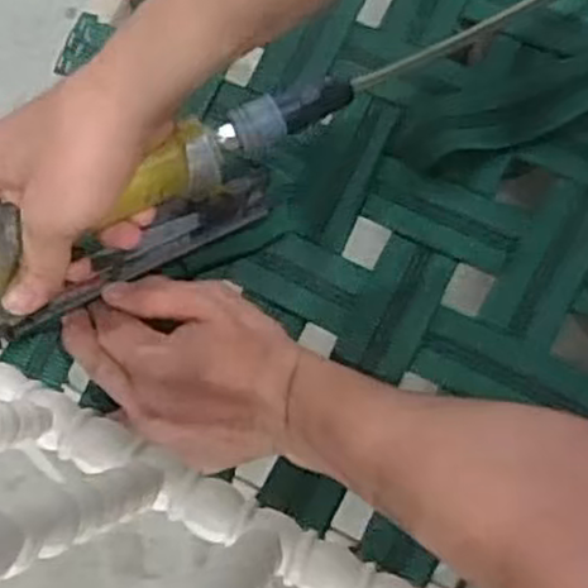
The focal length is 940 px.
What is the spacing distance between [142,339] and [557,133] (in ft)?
0.949

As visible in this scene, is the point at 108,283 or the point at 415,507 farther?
the point at 108,283

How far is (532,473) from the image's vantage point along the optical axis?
1.302 ft

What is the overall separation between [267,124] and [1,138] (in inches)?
5.57

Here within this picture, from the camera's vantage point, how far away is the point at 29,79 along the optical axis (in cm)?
109.4

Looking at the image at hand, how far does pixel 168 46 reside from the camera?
42.3 centimetres

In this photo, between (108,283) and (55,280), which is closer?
(55,280)

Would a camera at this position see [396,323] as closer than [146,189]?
No

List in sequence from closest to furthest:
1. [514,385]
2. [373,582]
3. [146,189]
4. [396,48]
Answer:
[373,582] → [146,189] → [514,385] → [396,48]

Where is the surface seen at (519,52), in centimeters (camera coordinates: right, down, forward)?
(14.7, -15.8, 60.6)

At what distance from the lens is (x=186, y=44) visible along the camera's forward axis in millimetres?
422

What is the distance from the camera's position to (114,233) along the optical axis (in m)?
0.519

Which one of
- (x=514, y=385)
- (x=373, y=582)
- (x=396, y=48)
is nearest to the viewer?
(x=373, y=582)

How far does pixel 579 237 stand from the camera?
581mm

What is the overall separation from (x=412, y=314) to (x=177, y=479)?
192mm

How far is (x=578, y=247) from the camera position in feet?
1.901

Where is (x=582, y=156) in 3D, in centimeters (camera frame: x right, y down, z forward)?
(18.3, -8.8, 59.3)

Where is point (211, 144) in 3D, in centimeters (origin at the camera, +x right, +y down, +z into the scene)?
(-4.4, -8.0, 50.2)

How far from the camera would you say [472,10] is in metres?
0.616

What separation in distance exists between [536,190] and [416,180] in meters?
0.075

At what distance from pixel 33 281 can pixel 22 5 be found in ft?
2.481

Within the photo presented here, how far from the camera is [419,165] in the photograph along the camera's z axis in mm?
594

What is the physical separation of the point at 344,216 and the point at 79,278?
16.9 cm
